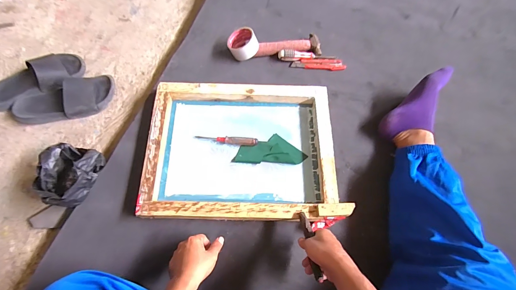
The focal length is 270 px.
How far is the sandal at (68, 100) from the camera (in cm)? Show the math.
Edge pixels: (9, 108), (113, 92)
Real span across the view ≈ 30.1 cm
Apparent span = √((113 - 9)² + (108 - 92)²) = 105 px
Distance from the camera = focal length · real span / apparent span = 270 · 30.1 / 105 = 77.4 cm
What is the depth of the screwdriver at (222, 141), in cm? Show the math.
Edge pixels: (194, 138), (258, 140)
Real span across the view ≈ 17.4 cm
Apparent span = √((258 - 194)² + (140 - 138)²) = 64 px
Distance from the camera = focal length · real span / apparent span = 270 · 17.4 / 64 = 73.4 cm
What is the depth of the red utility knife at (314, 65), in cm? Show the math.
Edge pixels: (289, 65), (346, 65)
Real span across the view ≈ 17.5 cm
Apparent span = 346 - 289 = 57 px
Distance from the camera = focal length · real span / apparent span = 270 · 17.5 / 57 = 82.9 cm
